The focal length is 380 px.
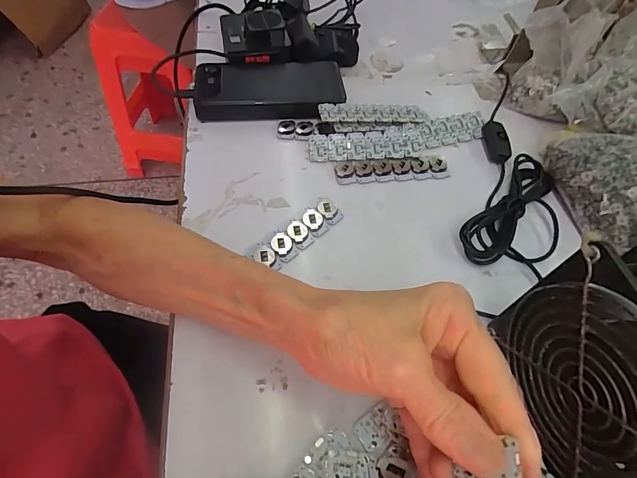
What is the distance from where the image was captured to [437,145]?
395mm

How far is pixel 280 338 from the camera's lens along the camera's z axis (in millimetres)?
202

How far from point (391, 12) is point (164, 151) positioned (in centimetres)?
94.3

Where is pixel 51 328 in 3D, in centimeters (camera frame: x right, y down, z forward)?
(-27.9, 9.3, 37.7)

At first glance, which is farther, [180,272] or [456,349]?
[180,272]

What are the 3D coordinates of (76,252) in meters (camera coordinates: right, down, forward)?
(-0.173, 0.009, 0.259)

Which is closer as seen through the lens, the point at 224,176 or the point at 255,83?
the point at 224,176

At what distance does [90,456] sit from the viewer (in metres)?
0.31

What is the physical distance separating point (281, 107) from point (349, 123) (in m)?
0.07

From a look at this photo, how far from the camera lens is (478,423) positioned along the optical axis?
0.17 m

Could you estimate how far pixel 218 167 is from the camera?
360mm

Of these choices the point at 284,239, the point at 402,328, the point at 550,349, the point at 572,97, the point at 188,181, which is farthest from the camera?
the point at 572,97

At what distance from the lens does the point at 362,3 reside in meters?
0.56

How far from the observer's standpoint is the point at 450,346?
0.18m

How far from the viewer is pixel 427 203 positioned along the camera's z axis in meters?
0.35

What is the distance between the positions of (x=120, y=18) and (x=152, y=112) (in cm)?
58.9

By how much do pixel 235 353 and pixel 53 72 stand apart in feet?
7.20

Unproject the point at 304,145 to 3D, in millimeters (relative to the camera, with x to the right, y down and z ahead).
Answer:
(-16, -92, 379)

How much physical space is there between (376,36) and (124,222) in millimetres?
439

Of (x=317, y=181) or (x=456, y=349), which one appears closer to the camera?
(x=456, y=349)

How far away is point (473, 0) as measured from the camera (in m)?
0.59

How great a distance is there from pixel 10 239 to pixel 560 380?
1.104 ft

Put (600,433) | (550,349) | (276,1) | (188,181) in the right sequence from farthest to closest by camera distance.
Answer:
(276,1) > (188,181) > (550,349) > (600,433)
